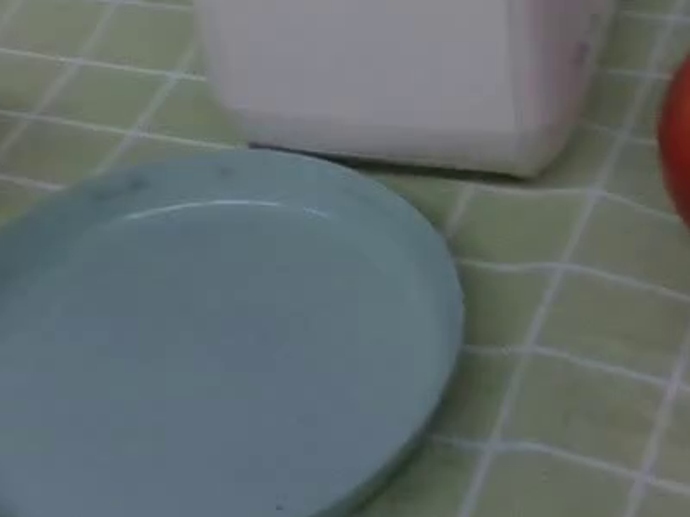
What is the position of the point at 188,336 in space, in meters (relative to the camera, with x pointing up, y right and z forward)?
(-0.027, -0.053, 0.528)

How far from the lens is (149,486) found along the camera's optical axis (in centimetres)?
48.3

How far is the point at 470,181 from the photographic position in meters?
0.570

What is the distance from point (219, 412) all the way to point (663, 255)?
156 mm

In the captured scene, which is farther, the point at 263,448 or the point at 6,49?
the point at 6,49

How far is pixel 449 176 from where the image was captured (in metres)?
0.574

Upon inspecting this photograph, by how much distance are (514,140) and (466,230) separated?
40 mm

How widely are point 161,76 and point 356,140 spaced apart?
0.133m

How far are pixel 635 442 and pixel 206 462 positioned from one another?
0.132 meters

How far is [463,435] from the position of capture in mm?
481

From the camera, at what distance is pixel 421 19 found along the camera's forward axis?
504mm

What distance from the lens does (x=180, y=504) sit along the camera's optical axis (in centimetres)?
47.6

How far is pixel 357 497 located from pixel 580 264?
12.2cm

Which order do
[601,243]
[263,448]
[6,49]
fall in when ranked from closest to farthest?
1. [263,448]
2. [601,243]
3. [6,49]

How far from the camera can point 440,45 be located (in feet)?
1.667

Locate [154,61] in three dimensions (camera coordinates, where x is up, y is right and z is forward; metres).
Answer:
(0.083, -0.080, 0.661)

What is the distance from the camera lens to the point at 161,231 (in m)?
0.570

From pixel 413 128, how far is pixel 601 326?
0.311ft

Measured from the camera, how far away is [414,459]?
478 mm

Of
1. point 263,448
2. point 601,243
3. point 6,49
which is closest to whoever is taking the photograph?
point 263,448

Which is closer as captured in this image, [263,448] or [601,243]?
[263,448]

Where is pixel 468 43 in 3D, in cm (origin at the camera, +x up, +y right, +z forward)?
(6.9, 4.0, 50.5)
